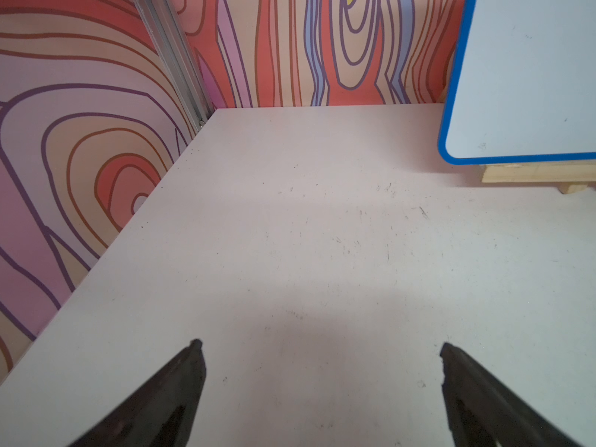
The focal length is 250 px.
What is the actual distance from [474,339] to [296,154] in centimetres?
25.3

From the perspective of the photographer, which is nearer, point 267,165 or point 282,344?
point 282,344

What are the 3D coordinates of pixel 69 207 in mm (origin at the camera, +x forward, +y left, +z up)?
(278, 234, 16)

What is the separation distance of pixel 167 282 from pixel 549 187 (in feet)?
1.193

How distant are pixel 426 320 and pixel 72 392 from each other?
246mm

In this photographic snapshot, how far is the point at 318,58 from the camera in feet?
1.216

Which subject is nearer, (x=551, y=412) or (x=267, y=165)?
(x=551, y=412)

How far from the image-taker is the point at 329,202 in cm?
25.5

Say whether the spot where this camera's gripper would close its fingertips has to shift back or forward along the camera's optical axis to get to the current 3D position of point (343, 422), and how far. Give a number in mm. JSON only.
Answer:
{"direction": "forward", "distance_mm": 48}

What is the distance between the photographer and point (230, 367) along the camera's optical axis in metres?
0.174

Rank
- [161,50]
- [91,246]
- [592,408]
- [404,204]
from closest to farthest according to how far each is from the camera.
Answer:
[592,408] < [404,204] < [91,246] < [161,50]

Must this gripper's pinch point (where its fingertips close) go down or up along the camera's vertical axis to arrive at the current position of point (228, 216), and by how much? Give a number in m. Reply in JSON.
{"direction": "up", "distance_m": 0.056}

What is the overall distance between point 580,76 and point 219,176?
335 mm

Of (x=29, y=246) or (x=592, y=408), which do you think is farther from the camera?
(x=29, y=246)

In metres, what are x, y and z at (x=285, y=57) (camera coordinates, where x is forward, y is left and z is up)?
(0.381, 0.017, 0.238)

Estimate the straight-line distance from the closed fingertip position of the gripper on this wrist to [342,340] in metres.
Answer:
0.083

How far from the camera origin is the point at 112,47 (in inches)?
12.38

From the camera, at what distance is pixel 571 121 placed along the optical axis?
174mm

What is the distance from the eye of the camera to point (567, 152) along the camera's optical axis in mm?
186

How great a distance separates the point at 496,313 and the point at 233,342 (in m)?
0.186

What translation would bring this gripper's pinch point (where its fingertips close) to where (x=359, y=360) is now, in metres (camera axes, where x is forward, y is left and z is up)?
(0.066, -0.033, -0.035)

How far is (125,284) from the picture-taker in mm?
233

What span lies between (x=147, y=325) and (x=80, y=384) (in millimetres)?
48

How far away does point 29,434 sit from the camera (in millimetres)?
173

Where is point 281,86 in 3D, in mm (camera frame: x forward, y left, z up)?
(410, 25, 210)

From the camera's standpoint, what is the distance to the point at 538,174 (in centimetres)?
18.9

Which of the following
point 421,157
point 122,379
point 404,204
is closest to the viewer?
point 122,379
